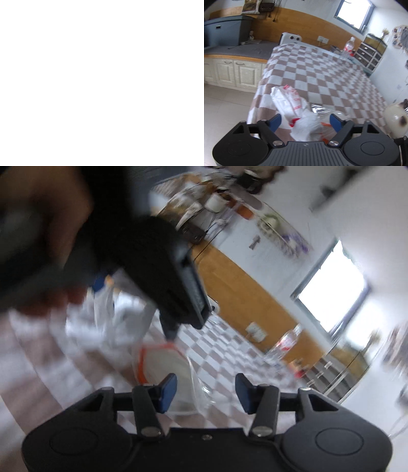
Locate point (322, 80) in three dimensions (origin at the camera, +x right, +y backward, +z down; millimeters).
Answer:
(58, -337, -44)

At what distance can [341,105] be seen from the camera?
0.889ft

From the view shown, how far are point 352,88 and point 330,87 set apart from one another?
0.444 ft

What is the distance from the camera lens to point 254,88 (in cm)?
103.3

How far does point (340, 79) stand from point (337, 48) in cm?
114.8

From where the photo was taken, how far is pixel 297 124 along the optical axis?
0.408 ft

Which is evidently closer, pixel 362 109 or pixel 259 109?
pixel 259 109

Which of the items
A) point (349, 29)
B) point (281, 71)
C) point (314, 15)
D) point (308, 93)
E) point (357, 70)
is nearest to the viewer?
point (308, 93)

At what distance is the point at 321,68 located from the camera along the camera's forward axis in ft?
1.367

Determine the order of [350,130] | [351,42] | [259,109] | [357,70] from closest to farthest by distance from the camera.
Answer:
[350,130]
[259,109]
[351,42]
[357,70]

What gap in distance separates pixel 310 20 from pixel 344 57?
88.1cm

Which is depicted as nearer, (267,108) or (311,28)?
(267,108)

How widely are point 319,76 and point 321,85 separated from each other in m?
0.059

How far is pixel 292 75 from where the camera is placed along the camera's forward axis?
0.297 m

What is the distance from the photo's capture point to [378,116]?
0.305 meters

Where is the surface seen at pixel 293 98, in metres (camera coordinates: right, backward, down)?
(-0.021, -0.153, 0.009)

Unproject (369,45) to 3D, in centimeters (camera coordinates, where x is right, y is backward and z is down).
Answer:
(86.2, -95.2, -64.4)

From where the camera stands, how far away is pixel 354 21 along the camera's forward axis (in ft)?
3.680

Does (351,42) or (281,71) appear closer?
(281,71)

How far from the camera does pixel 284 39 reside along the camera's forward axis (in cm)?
85.2

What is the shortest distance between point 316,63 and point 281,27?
104.5 centimetres

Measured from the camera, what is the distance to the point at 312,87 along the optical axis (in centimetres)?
28.7

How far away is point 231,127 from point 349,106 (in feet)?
3.264
